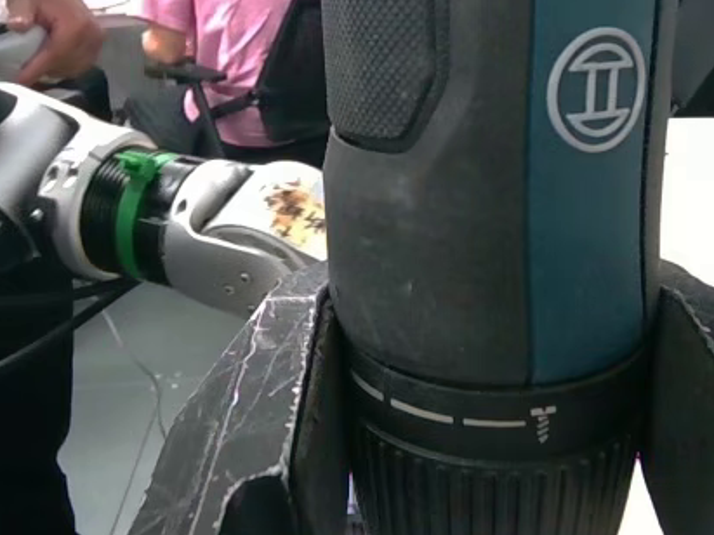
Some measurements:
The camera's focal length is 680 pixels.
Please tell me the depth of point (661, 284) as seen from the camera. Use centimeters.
7.6

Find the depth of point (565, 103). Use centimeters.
5.9

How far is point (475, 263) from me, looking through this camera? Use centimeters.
6.4

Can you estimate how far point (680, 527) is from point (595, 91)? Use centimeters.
4.8

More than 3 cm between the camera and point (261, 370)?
yes

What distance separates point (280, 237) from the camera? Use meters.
0.247

